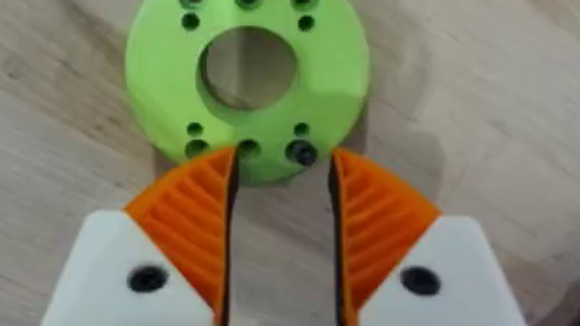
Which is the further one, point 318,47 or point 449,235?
point 318,47

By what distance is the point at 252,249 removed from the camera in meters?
0.237

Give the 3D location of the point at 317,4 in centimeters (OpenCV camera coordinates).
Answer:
(0.9, -5.3, 17.3)

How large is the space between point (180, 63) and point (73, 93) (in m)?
0.052

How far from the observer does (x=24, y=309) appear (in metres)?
0.243

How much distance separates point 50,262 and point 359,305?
172 mm

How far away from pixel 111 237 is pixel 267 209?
11.0 cm

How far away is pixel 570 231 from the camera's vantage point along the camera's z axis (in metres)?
0.248

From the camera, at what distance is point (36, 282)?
0.236m

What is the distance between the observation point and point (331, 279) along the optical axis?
248 millimetres

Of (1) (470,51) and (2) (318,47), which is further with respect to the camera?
(1) (470,51)

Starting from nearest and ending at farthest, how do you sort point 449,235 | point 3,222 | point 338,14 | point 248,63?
point 449,235, point 338,14, point 248,63, point 3,222

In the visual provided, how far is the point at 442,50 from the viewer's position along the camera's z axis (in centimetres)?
20.4

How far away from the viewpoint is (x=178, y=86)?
0.181 m

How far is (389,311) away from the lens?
106mm

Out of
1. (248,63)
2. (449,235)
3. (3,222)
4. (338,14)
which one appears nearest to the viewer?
(449,235)

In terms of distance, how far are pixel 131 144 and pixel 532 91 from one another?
0.165 m

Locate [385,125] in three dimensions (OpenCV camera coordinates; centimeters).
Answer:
(3.9, -1.5, 21.6)

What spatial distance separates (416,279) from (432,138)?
0.114 meters

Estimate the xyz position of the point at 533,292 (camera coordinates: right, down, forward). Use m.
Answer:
(0.119, 0.063, 0.263)

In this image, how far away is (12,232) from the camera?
0.224 metres

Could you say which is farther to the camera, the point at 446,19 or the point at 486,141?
the point at 486,141

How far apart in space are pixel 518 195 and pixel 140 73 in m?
0.170
